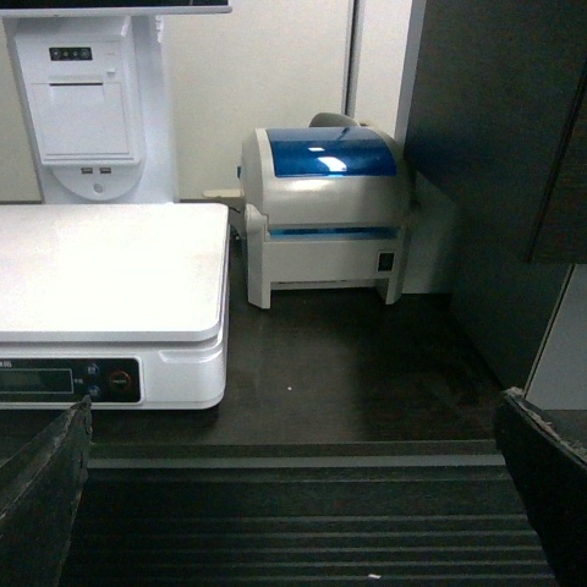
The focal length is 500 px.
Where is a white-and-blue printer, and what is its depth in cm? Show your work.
Location: (329, 214)
Endpoints: (242, 213), (410, 206)
Size in pixels = √((410 - 242)² + (213 - 206)²) = 168 px
Actual size ≈ 17.3 cm
Distance = focal length · actual size / size in pixels = 500 · 17.3 / 168 = 51.5 cm
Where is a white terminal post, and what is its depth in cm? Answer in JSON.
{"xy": [89, 105], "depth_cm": 57.8}
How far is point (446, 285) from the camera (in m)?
0.570
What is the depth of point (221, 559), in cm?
44.0
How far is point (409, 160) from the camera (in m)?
0.503
